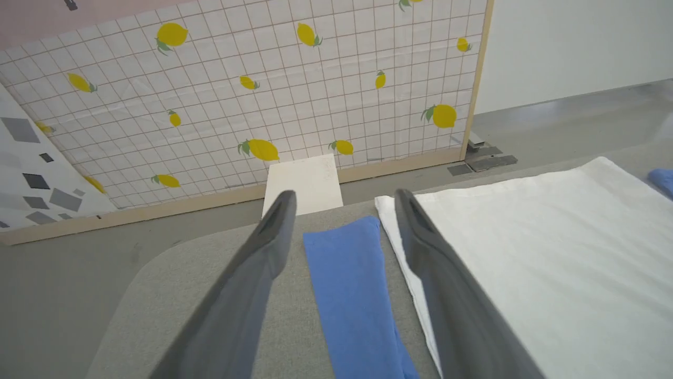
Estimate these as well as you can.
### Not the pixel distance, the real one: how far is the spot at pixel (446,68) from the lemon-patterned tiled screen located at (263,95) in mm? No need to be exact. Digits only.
521

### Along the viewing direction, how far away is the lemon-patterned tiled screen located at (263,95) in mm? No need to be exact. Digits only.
706

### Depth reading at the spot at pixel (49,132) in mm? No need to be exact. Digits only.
679

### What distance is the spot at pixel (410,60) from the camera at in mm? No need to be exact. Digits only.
700

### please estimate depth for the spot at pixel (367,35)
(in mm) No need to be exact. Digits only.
647

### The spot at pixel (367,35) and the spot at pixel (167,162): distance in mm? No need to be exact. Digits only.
698

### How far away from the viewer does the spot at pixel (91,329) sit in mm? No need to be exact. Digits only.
661

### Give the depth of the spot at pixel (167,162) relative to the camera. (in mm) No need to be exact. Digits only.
797

